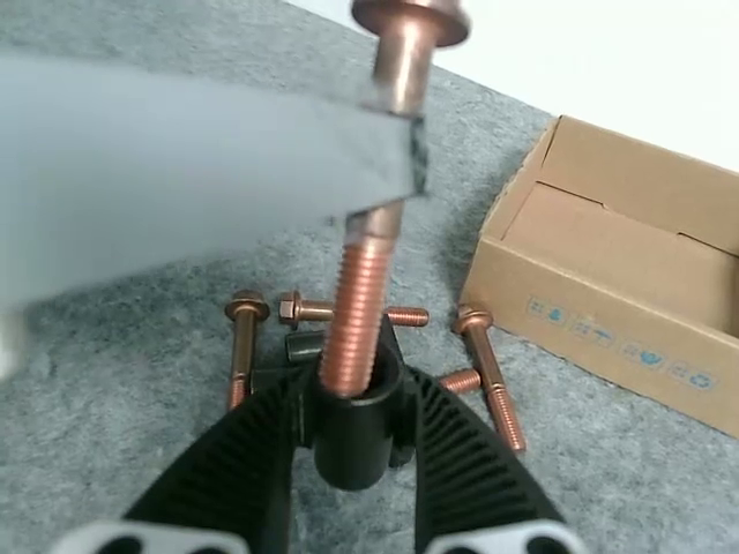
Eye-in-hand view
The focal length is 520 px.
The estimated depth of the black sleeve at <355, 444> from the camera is 4 inches.
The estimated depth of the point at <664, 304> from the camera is 12 inches.
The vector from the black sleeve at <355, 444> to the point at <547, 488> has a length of 5 inches.
